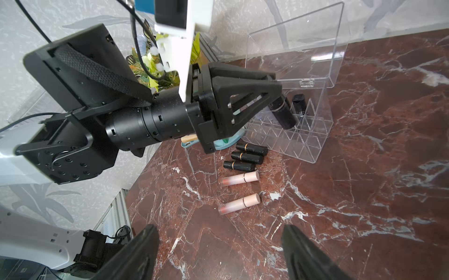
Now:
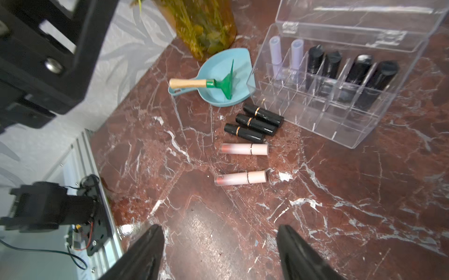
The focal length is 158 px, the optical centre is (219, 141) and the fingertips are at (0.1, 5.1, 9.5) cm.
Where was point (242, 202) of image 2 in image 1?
[243, 226]
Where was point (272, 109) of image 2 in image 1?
[257, 142]
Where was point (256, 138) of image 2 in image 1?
[247, 168]
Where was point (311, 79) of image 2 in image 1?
[277, 115]
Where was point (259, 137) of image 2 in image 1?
[249, 167]
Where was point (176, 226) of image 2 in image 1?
[191, 260]
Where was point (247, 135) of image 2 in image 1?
[241, 167]
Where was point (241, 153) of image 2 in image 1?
[238, 183]
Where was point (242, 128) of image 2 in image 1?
[236, 162]
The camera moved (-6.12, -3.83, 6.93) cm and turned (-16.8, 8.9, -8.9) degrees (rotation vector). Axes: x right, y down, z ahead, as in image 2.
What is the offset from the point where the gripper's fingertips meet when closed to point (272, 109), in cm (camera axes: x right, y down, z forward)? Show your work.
In image 1: (257, 142)
Lens distortion: small
Corrected for the turn = (257, 142) rotated by (16.8, -8.9, 8.9) degrees = (236, 99)
Shift in x = 236 − 272 = -36 px
Pixels from centre = 236 − 219 = 17 px
Depth = (focal length × move right − pixels from centre × move ahead) ÷ shift = (158 × (-6.12) − 17 × 6.93) ÷ (-36) = (-966.96 − 117.81) ÷ (-36) = -1084.77 ÷ (-36) = 30.1 cm
Right of the camera ≈ 10.1 cm
Down from the camera ≈ -5.7 cm
From the fingertips = (right, down, depth) − fingertips = (10.1, -5.7, 30.1) − (0.1, 5.1, 9.5) = (10.0, -10.8, 20.6) cm
Would the fingertips close on that exact spot? no
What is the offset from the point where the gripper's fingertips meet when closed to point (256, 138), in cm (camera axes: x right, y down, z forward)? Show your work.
In image 1: (247, 168)
Lens distortion: small
Corrected for the turn = (247, 168) rotated by (16.8, -8.9, 8.9) degrees = (221, 123)
Shift in x = 221 − 256 = -35 px
Pixels from centre = 221 − 219 = 2 px
Depth = (focal length × move right − pixels from centre × move ahead) ÷ shift = (158 × (-6.12) − 2 × 6.93) ÷ (-35) = (-966.96 − 13.86) ÷ (-35) = -980.82 ÷ (-35) = 28.0 cm
Right of the camera = (x − centre x) × depth ÷ focal length = (256 − 219) × 28.0 ÷ 158 = 6.6 cm
Down from the camera = (y − centre y) × depth ÷ focal length = (138 − 141) × 28.0 ÷ 158 = -0.5 cm
From the fingertips = (right, down, depth) − fingertips = (6.6, -0.5, 28.0) − (0.1, 5.1, 9.5) = (6.5, -5.6, 18.5) cm
Would the fingertips close on that exact spot? no
